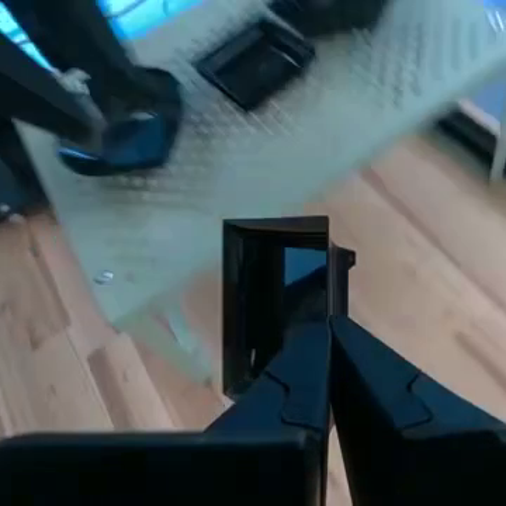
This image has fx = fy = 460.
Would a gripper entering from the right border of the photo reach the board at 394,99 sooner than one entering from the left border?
yes
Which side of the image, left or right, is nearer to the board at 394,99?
right
